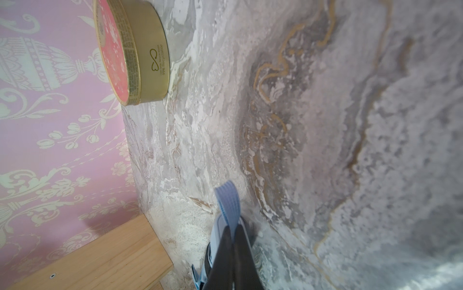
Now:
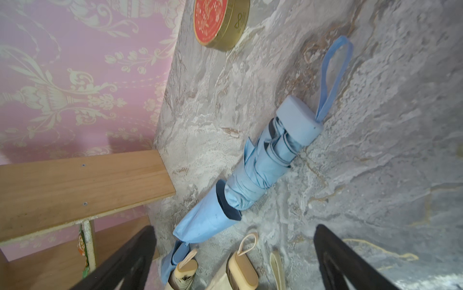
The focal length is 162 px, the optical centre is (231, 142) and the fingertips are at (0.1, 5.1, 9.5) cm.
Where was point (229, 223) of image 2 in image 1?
out of view
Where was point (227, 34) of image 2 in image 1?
[146, 83]
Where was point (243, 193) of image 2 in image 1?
out of view
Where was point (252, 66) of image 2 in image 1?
[195, 116]
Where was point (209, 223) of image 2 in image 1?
out of view
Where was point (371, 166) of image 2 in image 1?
out of view
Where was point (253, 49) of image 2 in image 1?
[188, 92]
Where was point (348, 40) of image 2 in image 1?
[330, 50]
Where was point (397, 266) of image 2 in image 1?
out of view
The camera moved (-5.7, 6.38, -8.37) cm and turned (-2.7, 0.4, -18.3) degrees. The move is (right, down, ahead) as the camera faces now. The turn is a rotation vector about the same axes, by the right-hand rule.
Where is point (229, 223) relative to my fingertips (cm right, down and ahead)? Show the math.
Match in image 1: out of view, so can't triangulate
Depth ≈ 26.8 cm
Right of the camera ≈ -0.2 cm
Down from the camera ≈ 12.4 cm
Offset = (right, down, depth) - fingertips = (-0.2, 12.4, 26.8) - (0.1, 5.1, 9.5) = (-0.3, 7.3, 17.3) cm
Would closing now pinch that exact spot? no
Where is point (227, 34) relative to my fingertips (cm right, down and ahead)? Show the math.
Match in image 1: (146, 83)
Lens distortion: small
With the camera's turn undone = (146, 83) rotated by (2.7, -0.4, 18.3) degrees = (167, 49)
Parallax in x = 167 - 227 = -60 px
Pixels from centre = 167 - 231 = -64 px
Depth = (focal length * move right - pixels from centre * move ahead) / parallax = (162 * (-5.7) - (-64) * (-8.37)) / (-60) = (-923.4 - 535.68) / (-60) = -1459.08 / (-60) = 24.3 cm
Right of the camera ≈ -0.5 cm
Down from the camera ≈ -15.1 cm
Offset = (right, down, depth) - fingertips = (-0.5, -15.1, 24.3) - (0.1, 5.1, 9.5) = (-0.6, -20.2, 14.8) cm
Would closing now pinch that exact spot? no
